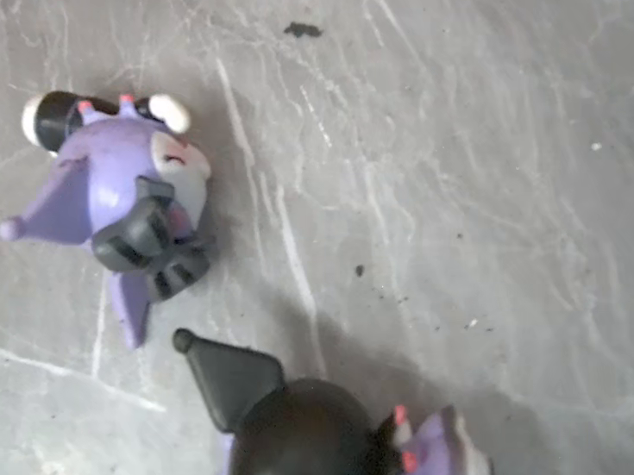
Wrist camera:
Query: which of the point at (259, 35) and the point at (594, 408) does the camera see from farther away
[1] the point at (594, 408)
[2] the point at (259, 35)
Result: 2
Query: From where this photo was taken, how far away is the point at (239, 430)?
[1] 8 centimetres
[2] 12 centimetres
Result: 2
Query: What's the distance from my viewpoint to the point at (213, 264)?
[1] 9 centimetres
[2] 27 centimetres
[3] 46 centimetres
[4] 15 centimetres
Result: 4
Query: From the camera, how far is the point at (259, 192)?
[1] 9 centimetres
[2] 16 centimetres
Result: 2
Query: Depth of the point at (296, 193) from the viewer?
[1] 7 centimetres
[2] 15 centimetres
Result: 2
Query: Find the distance between the point at (15, 142) and the camera.
[1] 5 centimetres
[2] 9 centimetres
[3] 17 centimetres
[4] 31 centimetres
Result: 3
